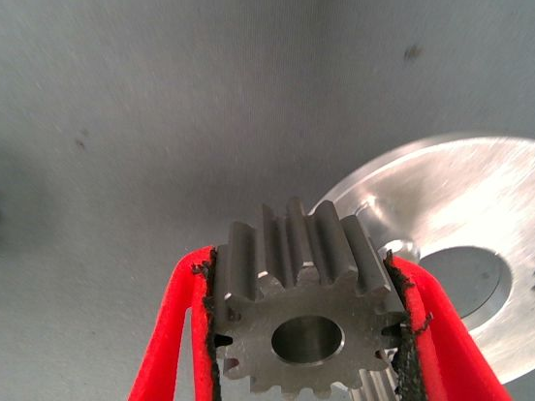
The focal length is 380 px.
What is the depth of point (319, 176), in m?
0.139
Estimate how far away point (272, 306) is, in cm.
7.6
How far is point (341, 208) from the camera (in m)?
0.130
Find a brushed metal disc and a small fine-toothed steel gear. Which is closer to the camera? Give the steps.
Brushed metal disc: at (488, 193), depth ~ 13.1 cm
Small fine-toothed steel gear: at (309, 308), depth ~ 7.6 cm
Depths: 7.6 < 13.1
Closer to the camera: small fine-toothed steel gear
